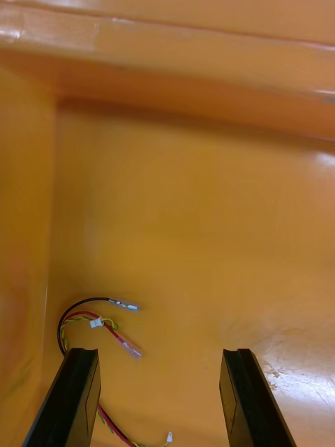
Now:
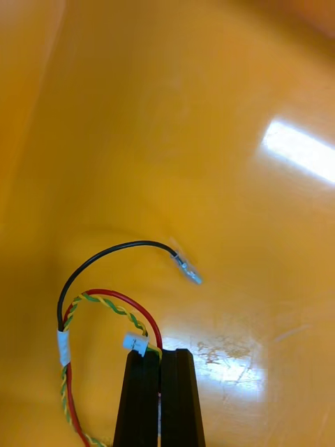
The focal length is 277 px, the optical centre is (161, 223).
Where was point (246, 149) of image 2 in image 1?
[183, 208]
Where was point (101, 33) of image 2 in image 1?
[75, 163]
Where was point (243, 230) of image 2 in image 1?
[200, 264]
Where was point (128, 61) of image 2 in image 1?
[93, 174]
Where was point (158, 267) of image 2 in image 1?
[146, 298]
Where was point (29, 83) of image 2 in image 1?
[44, 201]
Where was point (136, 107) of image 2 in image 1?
[105, 199]
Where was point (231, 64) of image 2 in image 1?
[156, 158]
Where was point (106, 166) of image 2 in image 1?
[96, 238]
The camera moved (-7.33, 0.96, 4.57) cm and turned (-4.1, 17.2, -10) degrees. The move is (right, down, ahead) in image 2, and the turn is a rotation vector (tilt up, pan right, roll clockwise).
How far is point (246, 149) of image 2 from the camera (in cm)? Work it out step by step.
Match in image 1: (183, 208)
Lens distortion: small
With the camera's turn undone = (183, 208) rotated by (4.1, -17.2, 10) degrees = (103, 184)
Disparity in x = 103 − 246 = -143 px
Pixels from centre = 103 − 161 = -58 px
Depth = (focal length × move right − pixels from centre × move ahead) / disparity = (277 × (-7.33) − (-58) × 4.57) / (-143) = (-2030.41 − (-265.06)) / (-143) = -1765.35 / (-143) = 12.3 cm
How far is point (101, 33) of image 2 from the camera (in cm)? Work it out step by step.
Match in image 1: (75, 163)
Lens distortion: small
With the camera's turn undone = (75, 163) rotated by (4.1, -17.2, 10) degrees = (-15, 106)
Disparity in x = -15 − 101 = -116 px
Pixels from centre = -15 − 161 = -176 px
Depth = (focal length × move right − pixels from centre × move ahead) / disparity = (277 × (-7.33) − (-176) × 4.57) / (-116) = (-2030.41 − (-804.32)) / (-116) = -1226.09 / (-116) = 10.6 cm
